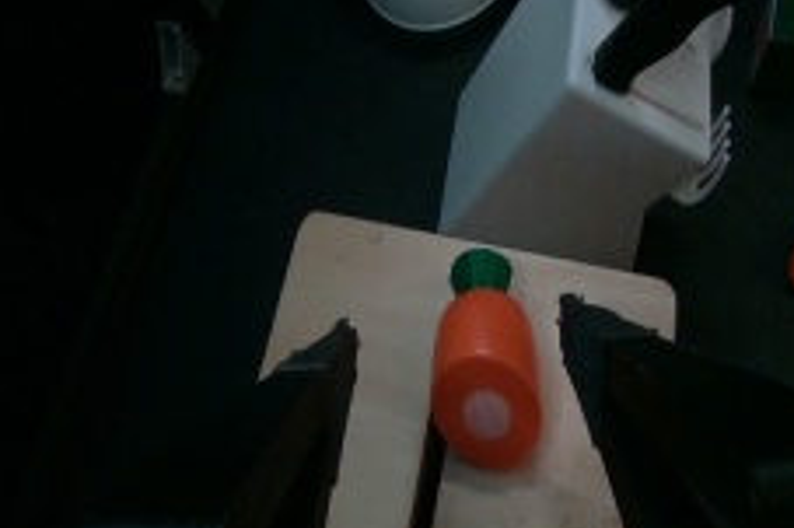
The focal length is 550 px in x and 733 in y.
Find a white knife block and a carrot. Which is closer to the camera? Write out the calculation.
White knife block: at (547, 159), depth ≈ 22.0 cm
Carrot: at (487, 403), depth ≈ 15.7 cm
Comparison: 15.7 < 22.0
Answer: carrot
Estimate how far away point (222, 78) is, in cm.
38.9
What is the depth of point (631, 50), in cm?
17.5
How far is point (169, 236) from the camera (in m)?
0.361
